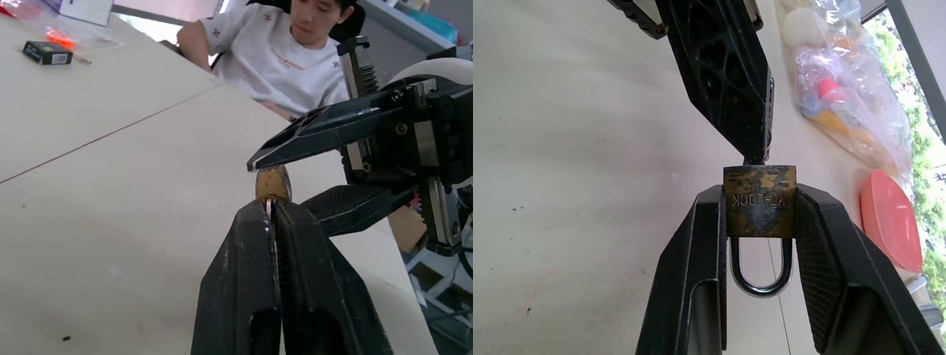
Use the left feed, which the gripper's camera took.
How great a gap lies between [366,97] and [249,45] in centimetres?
90.3

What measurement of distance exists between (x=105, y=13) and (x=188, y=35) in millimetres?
379

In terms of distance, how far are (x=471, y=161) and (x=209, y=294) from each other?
4.85 inches

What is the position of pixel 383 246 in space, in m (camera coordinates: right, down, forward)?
(0.189, 0.089, 0.411)

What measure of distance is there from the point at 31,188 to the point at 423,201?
23.7 cm

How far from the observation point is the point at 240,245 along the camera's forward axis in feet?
0.228

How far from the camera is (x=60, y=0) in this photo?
524 millimetres

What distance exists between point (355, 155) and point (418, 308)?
0.277 metres

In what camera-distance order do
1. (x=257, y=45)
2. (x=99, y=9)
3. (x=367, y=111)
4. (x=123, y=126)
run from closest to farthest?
1. (x=367, y=111)
2. (x=123, y=126)
3. (x=99, y=9)
4. (x=257, y=45)

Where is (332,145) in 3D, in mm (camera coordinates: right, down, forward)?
(35, -11, 116)

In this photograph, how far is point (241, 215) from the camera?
81 mm

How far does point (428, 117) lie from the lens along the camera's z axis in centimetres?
12.6

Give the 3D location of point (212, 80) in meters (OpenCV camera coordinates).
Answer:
(-0.048, -0.197, 0.665)

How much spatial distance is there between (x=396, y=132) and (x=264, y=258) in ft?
0.325

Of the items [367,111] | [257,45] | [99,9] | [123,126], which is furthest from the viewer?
[257,45]

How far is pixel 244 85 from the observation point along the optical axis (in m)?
0.962

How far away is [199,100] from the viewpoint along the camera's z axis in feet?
1.701

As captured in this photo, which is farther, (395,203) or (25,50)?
(25,50)

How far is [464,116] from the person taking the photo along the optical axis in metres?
0.123

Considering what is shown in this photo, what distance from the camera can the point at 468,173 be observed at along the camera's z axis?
0.128 meters

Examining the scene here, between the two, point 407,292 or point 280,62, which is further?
point 280,62

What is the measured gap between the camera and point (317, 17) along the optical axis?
88.1cm

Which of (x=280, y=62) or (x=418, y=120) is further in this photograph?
(x=280, y=62)
